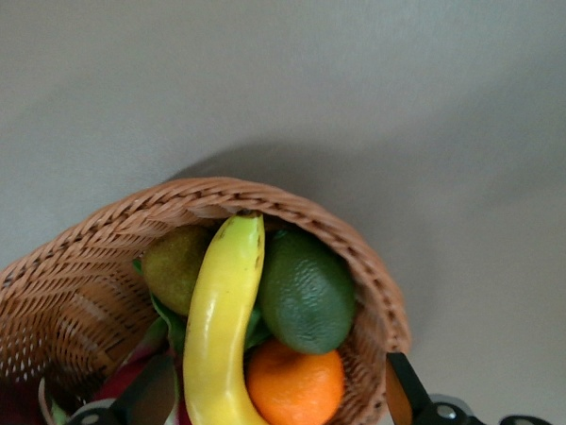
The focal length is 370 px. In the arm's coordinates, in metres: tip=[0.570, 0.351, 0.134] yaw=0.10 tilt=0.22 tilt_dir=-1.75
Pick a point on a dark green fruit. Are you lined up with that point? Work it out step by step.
Dark green fruit: at (307, 293)
Going straight down, the gripper lands at: (291, 293)
Gap right in the image ≈ 0.010 m
Gap up in the image ≈ 0.000 m
Image right, in the arm's axes = (cos(yaw), sin(yaw)) = (cos(0.10), sin(0.10)) = (0.995, 0.100)
Image up, in the arm's axes = (-sin(yaw), cos(yaw)) = (-0.100, 0.995)
Move = gap right * image right + gap up * image up = 0.010 * (0.995, 0.100) + 0.000 * (-0.100, 0.995) = (0.010, 0.001) m
Goal = tip + move = (0.570, 0.351) + (0.010, 0.001) = (0.580, 0.352) m
Distance to move = sqrt(0.010^2 + 0.001^2) = 0.010 m
Lined up (within 0.02 m)? 0.010 < 0.02, so yes
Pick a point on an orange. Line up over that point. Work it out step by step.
Orange: at (294, 387)
Going straight down, the gripper lands at: (291, 293)
Gap right in the image ≈ 0.001 m
Gap up in the image ≈ -0.071 m
Image right, in the arm's axes = (cos(yaw), sin(yaw)) = (cos(0.10), sin(0.10)) = (0.995, 0.100)
Image up, in the arm's axes = (-sin(yaw), cos(yaw)) = (-0.100, 0.995)
Move = gap right * image right + gap up * image up = 0.001 * (0.995, 0.100) + (-0.071) * (-0.100, 0.995) = (0.008, -0.071) m
Goal = tip + move = (0.570, 0.351) + (0.008, -0.071) = (0.578, 0.280) m
Distance to move = sqrt(0.008^2 + (-0.071)^2) = 0.071 m
Already lined up (within 0.02 m)? 0.071 >= 0.02, so no
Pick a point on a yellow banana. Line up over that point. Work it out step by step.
Yellow banana: at (222, 350)
Going straight down, the gripper lands at: (291, 293)
Gap right in the image ≈ -0.040 m
Gap up in the image ≈ -0.029 m
Image right, in the arm's axes = (cos(yaw), sin(yaw)) = (cos(0.10), sin(0.10)) = (0.995, 0.100)
Image up, in the arm's axes = (-sin(yaw), cos(yaw)) = (-0.100, 0.995)
Move = gap right * image right + gap up * image up = -0.040 * (0.995, 0.100) + (-0.029) * (-0.100, 0.995) = (-0.037, -0.033) m
Goal = tip + move = (0.570, 0.351) + (-0.037, -0.033) = (0.533, 0.318) m
Distance to move = sqrt((-0.037)^2 + (-0.033)^2) = 0.050 m
Already lined up (within 0.02 m)? 0.050 >= 0.02, so no
